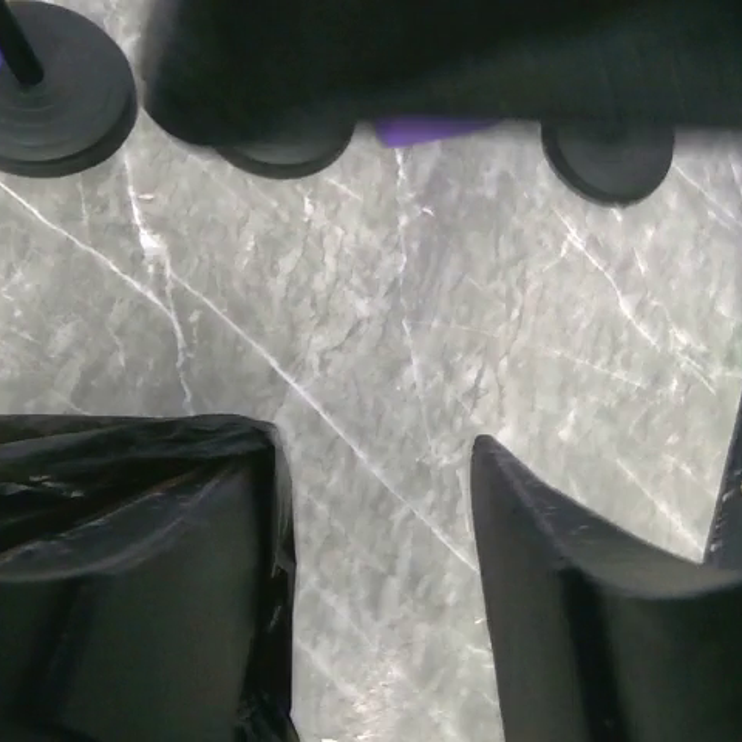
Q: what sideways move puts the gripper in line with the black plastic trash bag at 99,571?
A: left by 2.6 centimetres
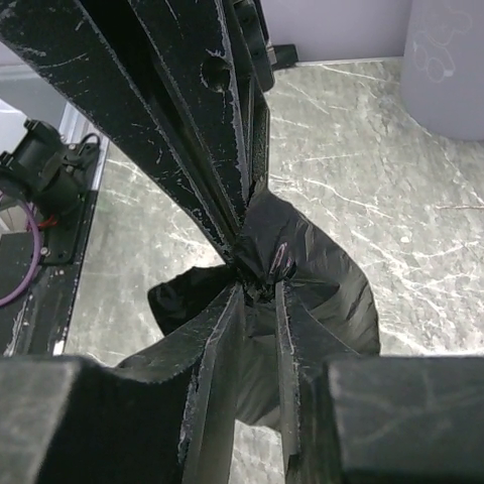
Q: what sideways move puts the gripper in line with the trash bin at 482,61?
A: right by 24.0 centimetres
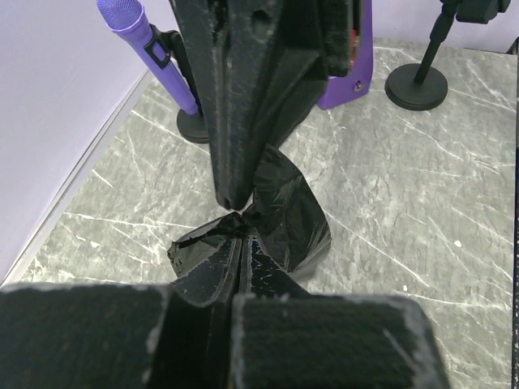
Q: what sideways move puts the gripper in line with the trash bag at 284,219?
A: right by 1.9 centimetres
